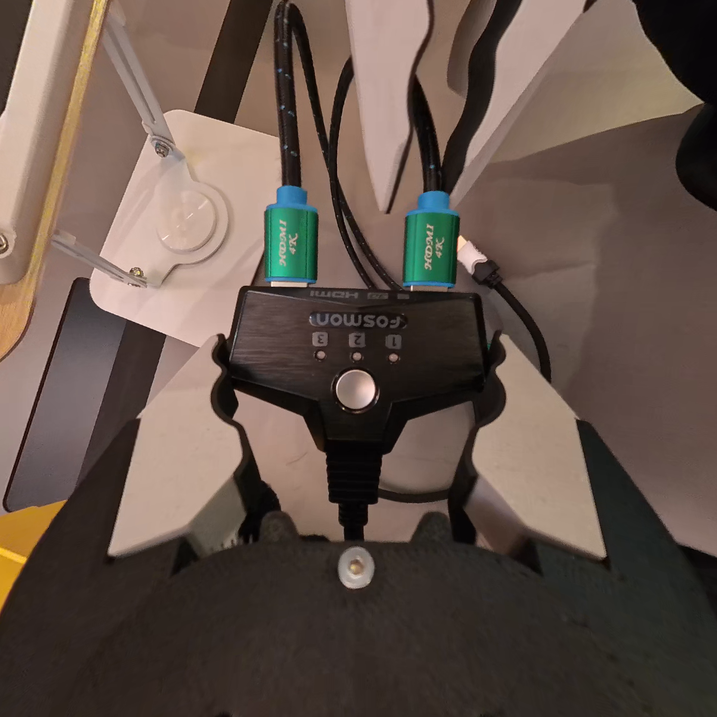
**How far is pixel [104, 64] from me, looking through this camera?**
13.3in

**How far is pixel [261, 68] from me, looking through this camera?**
12.5in

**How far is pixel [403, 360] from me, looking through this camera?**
4.3in

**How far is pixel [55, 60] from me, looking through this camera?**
5.3in

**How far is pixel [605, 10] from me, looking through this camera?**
11.3in

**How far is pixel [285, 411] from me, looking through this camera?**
11.5in

